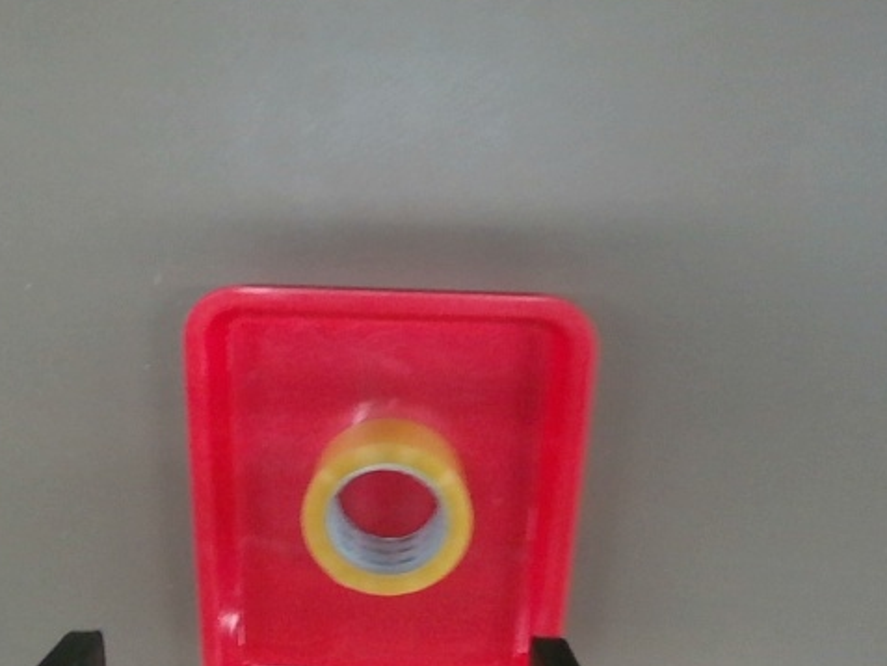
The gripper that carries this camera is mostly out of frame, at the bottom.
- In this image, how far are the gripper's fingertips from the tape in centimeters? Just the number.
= 36.8
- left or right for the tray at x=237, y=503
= left
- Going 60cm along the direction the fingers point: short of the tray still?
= no
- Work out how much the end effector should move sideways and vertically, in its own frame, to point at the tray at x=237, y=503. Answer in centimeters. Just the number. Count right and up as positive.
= (-8.5, -6.5)
